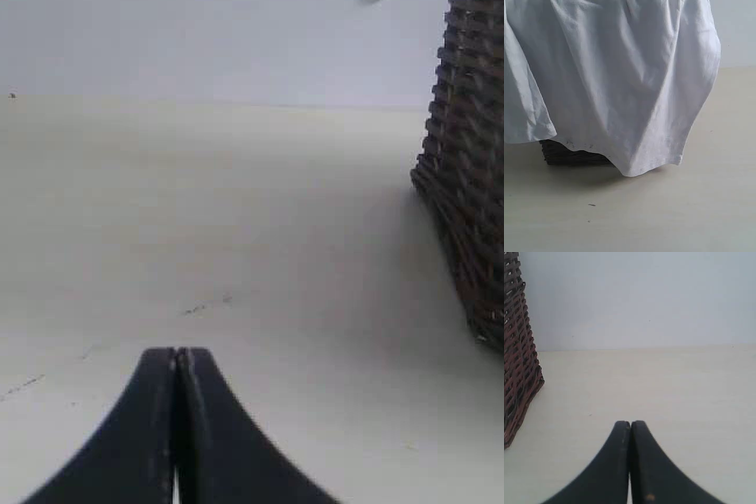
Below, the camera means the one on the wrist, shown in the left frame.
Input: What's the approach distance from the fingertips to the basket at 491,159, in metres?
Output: 0.310
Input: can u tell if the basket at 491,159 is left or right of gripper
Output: right
